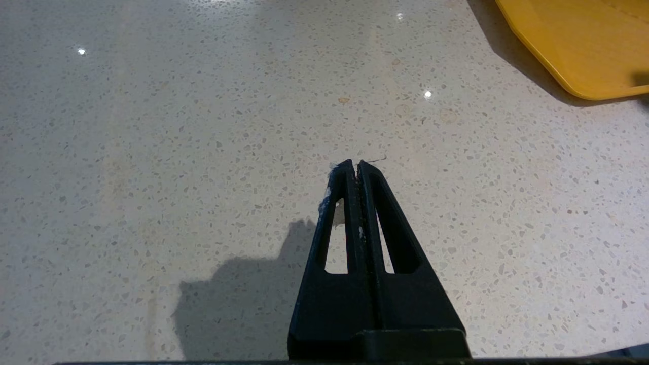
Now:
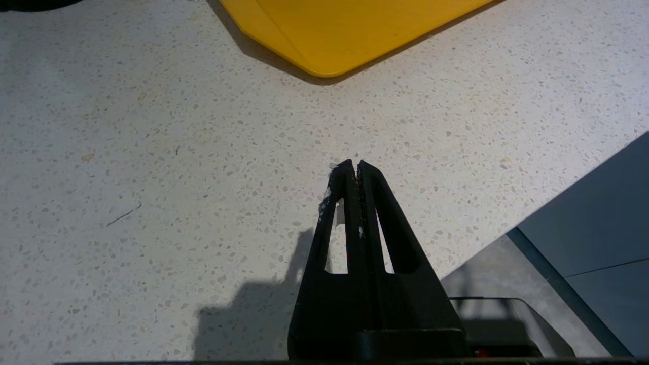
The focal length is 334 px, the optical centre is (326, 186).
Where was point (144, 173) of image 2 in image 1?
[391, 131]
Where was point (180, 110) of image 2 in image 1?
[430, 85]
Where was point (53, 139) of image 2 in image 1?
[316, 76]
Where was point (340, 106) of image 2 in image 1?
[585, 130]
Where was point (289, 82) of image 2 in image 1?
[535, 92]
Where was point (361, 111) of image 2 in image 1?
[606, 141]
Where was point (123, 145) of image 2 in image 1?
[375, 100]
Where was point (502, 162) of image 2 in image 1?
out of view
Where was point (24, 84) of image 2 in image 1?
[296, 22]
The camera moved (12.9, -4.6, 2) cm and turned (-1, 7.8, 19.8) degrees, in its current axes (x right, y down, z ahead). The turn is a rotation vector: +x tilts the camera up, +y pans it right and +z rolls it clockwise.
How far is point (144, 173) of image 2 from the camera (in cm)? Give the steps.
In image 1: (391, 131)
Lens distortion: small
Corrected for the turn = (391, 131) rotated by (1, -7.8, -19.8) degrees = (323, 115)
Disparity in x = 323 - 144 = 179 px
Pixels from centre = 323 - 326 = -3 px
Depth = (focal length * move right - pixels from centre * move ahead) / disparity = (334 * 12.9 - (-3) * 2) / 179 = (4308.6 - (-6)) / 179 = 4314.6 / 179 = 24.1 cm
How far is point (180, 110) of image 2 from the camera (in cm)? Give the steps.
In image 1: (430, 85)
Lens distortion: small
Corrected for the turn = (430, 85) rotated by (1, -7.8, -19.8) degrees = (343, 60)
Disparity in x = 343 - 180 = 163 px
Pixels from centre = 343 - 326 = 17 px
Depth = (focal length * move right - pixels from centre * move ahead) / disparity = (334 * 12.9 - 17 * 2) / 163 = (4308.6 - 34) / 163 = 4274.6 / 163 = 26.2 cm
